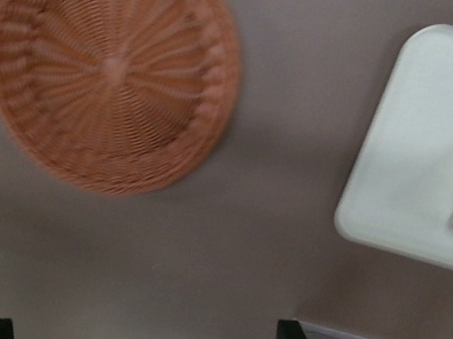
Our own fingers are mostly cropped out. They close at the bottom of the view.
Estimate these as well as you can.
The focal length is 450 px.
* **range to the basket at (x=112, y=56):** 21.0 inches
* **left-right and up-down from the gripper axis to the basket:** left 2.7 inches and up 5.5 inches
